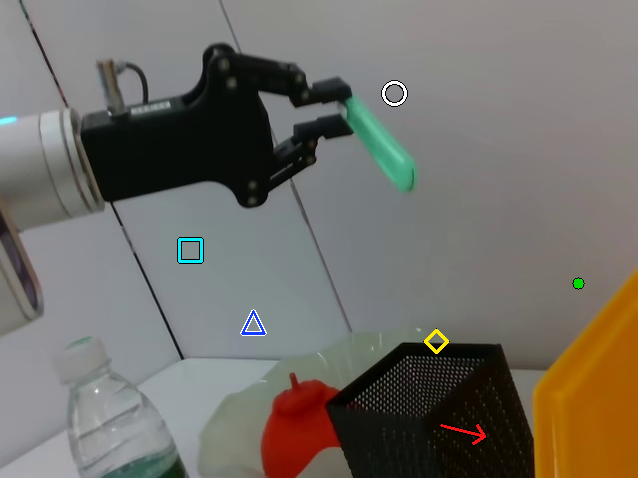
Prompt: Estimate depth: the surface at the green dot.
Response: 456 mm.

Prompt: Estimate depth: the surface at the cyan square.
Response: 820 mm.

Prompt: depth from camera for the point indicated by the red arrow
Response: 300 mm.

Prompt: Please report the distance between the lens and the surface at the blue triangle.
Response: 786 mm.

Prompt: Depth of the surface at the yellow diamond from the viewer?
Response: 507 mm.

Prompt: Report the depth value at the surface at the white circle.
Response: 497 mm.

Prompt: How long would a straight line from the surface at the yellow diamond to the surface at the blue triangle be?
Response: 336 mm.

